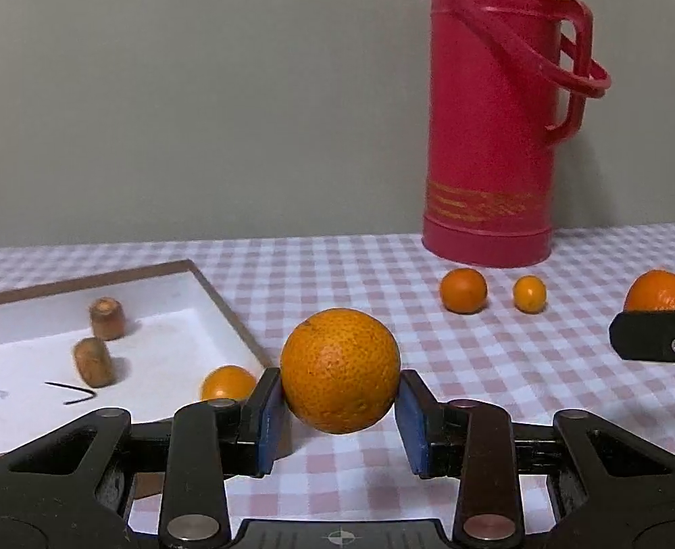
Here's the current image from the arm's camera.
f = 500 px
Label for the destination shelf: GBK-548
Q1. how much behind the spot at pixel [357, 408] is the spot at pixel [619, 111]
Use cm.
A1. It's 48.4 cm deeper.

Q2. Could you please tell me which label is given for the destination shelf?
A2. The destination shelf is labelled GBK-548.

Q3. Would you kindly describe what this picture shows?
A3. A black gripper holds an orange fruit above a table with a checked cloth, with a white tray holding a few small items on the left, a red flask at the back and more orange fruits nearby.

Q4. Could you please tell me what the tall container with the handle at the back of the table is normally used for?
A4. Keeping drinks or water hot

Q5. Depth reading at the white tray @ [5, 388]? Use cm.
A5. Estimated at 29.9 cm.

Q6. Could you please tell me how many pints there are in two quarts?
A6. There are four pints in two quarts.

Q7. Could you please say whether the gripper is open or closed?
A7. The gripper is closed around a round orange fruit.

